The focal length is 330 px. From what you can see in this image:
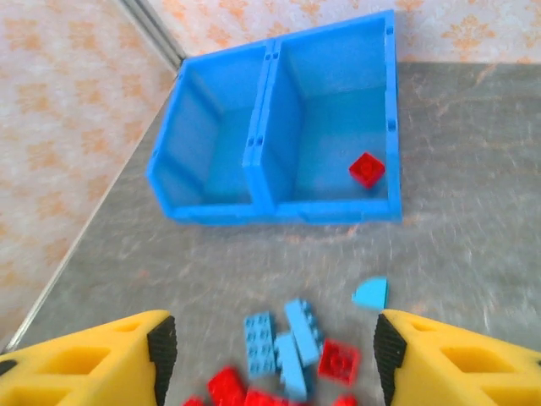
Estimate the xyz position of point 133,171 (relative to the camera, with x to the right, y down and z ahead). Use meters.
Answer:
(-0.261, -0.054, 0.610)

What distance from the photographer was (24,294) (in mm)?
602

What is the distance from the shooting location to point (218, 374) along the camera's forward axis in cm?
37.0

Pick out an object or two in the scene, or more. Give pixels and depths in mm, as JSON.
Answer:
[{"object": "bin", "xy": [270, 207], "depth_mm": 390}, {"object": "worktop", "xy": [473, 254], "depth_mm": 347}]

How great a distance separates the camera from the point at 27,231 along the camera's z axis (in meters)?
0.581

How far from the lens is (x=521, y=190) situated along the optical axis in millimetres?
357

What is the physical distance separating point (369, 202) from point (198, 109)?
307 millimetres

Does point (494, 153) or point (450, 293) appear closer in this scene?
point (450, 293)

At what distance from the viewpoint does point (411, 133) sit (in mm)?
437

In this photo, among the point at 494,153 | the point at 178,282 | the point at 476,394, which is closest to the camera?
the point at 476,394

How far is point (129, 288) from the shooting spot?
49.3 cm

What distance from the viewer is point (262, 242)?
44.5cm

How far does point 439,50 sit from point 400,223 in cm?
26.4

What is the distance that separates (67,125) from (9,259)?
0.832 ft

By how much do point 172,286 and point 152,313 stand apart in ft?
1.338

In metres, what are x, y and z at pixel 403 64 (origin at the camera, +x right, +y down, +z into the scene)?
(0.195, -0.204, 0.493)

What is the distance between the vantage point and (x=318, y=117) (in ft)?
1.642

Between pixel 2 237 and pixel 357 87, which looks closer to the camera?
pixel 357 87
